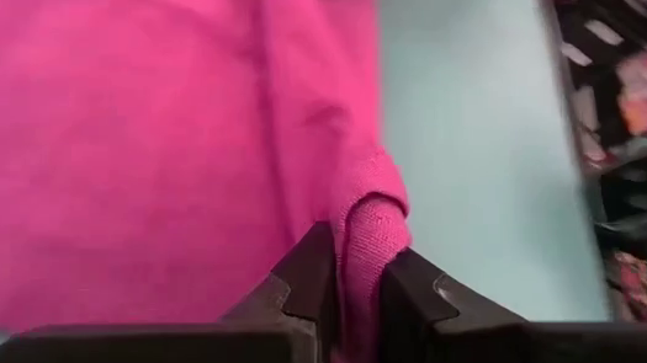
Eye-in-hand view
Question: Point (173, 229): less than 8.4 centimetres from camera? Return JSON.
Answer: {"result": false}

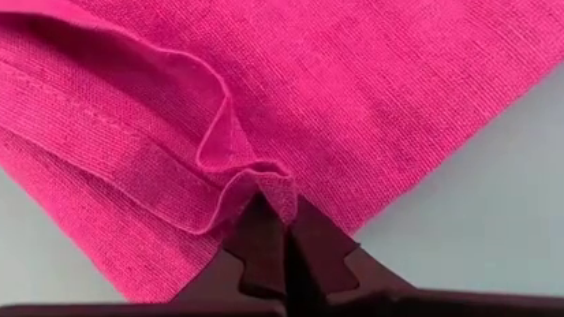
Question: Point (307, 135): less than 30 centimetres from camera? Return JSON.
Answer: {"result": true}

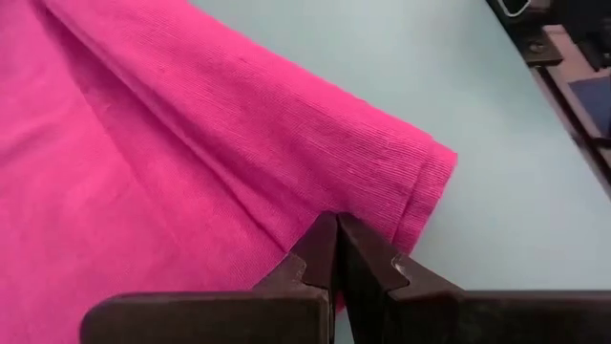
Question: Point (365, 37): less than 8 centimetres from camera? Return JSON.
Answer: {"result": false}

